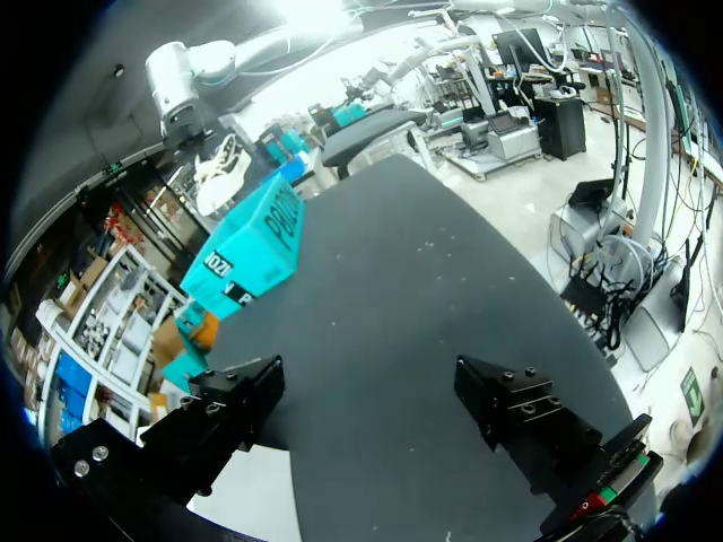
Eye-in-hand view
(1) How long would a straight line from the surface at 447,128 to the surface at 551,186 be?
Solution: As the crow flies, the surface at 447,128 to the surface at 551,186 is 1927 millimetres.
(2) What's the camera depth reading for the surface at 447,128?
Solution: The distance from the camera to the surface at 447,128 is 2613 millimetres.
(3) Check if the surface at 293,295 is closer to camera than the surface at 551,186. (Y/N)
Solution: Y
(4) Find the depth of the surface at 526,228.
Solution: The z-distance from the camera to the surface at 526,228 is 1162 millimetres.
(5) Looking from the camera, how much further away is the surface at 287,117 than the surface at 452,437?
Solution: The surface at 287,117 is farther from the camera than the surface at 452,437 by 3845 millimetres.
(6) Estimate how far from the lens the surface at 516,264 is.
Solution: From the lens, the surface at 516,264 is about 271 millimetres away.
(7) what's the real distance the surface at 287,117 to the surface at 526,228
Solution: Straight-line distance, the surface at 287,117 to the surface at 526,228: 4986 millimetres.
